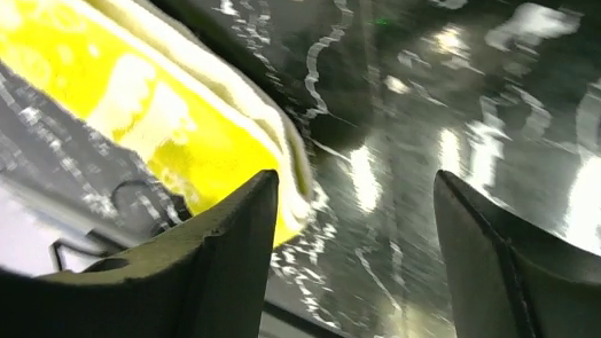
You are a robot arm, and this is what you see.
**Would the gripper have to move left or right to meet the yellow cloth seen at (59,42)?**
left

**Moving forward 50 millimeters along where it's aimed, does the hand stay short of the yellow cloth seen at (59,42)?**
yes

